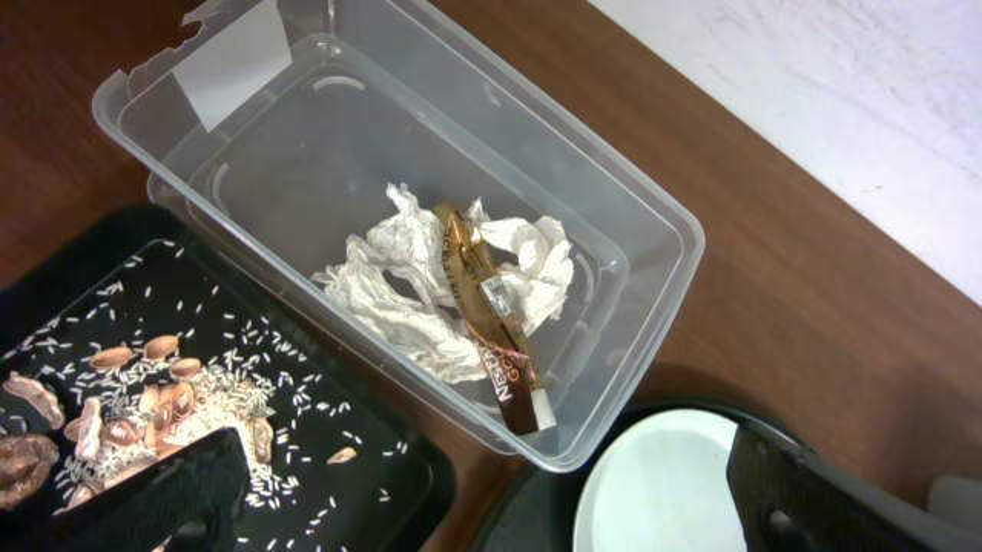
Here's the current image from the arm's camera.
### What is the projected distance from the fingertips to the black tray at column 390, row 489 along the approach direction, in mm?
Estimated 161mm.

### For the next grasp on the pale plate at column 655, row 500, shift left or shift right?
Right.

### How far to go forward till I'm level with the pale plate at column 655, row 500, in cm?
About 18.7cm.

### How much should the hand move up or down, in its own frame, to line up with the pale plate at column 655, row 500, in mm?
The up/down offset of the pale plate at column 655, row 500 from the tool axis, in the gripper's frame, is 238mm down.

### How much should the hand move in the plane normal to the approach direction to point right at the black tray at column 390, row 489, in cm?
It's 6.7cm to the left and 19.8cm down in the gripper's frame.

